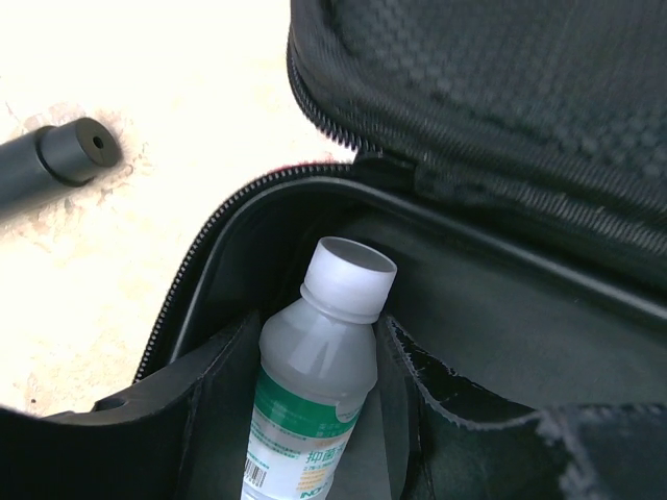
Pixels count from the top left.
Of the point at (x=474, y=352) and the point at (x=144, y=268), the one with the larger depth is the point at (x=144, y=268).
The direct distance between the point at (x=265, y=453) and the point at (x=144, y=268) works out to 12 centimetres.
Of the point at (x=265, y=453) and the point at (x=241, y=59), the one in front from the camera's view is the point at (x=265, y=453).
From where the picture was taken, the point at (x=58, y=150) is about 18 centimetres away.
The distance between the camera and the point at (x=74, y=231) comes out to 22 centimetres.
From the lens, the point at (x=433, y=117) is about 8 centimetres away.
